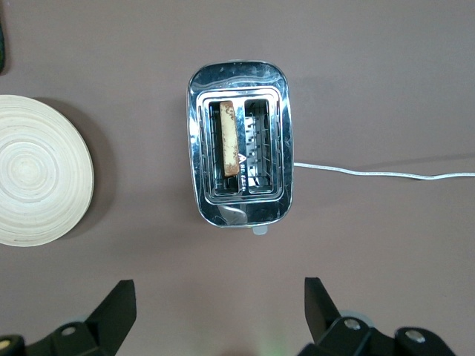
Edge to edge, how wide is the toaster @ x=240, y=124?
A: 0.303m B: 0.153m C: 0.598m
B
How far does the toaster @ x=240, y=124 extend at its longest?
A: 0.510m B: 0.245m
B
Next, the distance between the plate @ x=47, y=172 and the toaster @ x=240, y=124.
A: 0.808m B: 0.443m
B
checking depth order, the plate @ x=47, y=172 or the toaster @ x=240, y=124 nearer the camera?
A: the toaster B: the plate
A
